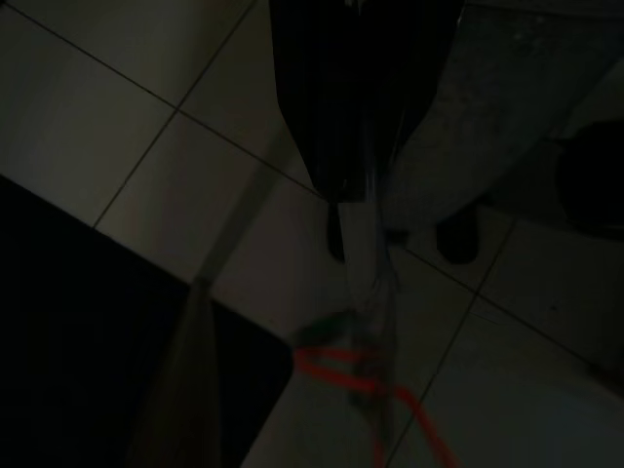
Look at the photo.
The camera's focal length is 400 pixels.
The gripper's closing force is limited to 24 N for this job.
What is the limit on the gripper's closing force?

24 N

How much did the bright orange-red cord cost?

The photo doesn't show what the cord cost, so I can't tell.

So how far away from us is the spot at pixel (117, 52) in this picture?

27 inches

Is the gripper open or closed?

The gripper looks closed, with its dark jaws meeting near the middle of the view.

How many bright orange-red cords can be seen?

There is one bright orange-red cord in view.

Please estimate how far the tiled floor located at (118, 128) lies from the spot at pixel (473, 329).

27 inches

